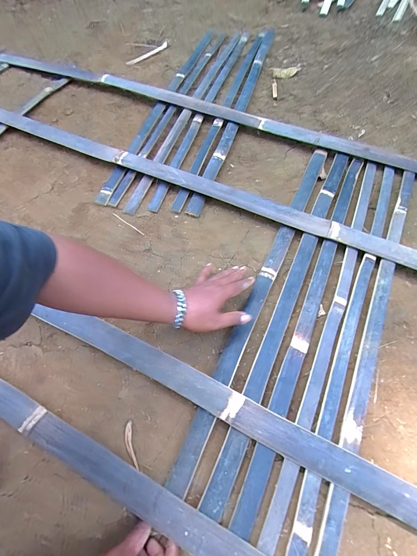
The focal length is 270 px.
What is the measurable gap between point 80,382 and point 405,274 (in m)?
0.664

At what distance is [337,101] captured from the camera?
33.12 inches

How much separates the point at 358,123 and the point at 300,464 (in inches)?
34.51

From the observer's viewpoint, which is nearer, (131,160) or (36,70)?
(131,160)

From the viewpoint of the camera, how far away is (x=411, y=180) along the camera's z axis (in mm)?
659

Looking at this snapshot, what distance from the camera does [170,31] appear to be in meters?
1.063

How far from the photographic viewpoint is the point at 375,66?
0.906 m

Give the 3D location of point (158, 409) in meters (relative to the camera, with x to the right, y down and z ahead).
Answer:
(-0.085, 0.221, 0.460)

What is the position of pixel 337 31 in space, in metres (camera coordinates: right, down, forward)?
(0.484, -0.930, 1.031)

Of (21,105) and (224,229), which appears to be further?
(21,105)

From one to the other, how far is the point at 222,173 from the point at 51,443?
0.662 meters

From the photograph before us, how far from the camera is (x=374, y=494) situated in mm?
368

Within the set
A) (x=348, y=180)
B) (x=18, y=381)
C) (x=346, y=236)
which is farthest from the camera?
(x=348, y=180)

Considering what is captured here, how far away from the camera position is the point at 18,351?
0.512m

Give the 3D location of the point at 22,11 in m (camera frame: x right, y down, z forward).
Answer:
(-0.790, -1.131, 1.161)

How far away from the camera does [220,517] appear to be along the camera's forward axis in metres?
0.374

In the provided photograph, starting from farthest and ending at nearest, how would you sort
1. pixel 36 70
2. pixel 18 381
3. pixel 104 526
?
pixel 36 70 → pixel 18 381 → pixel 104 526

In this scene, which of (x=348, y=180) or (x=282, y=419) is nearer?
(x=282, y=419)

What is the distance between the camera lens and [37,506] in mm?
401

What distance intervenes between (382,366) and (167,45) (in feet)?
4.173

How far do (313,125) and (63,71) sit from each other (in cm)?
83.5

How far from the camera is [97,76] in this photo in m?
0.867

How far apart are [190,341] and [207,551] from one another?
0.925 feet
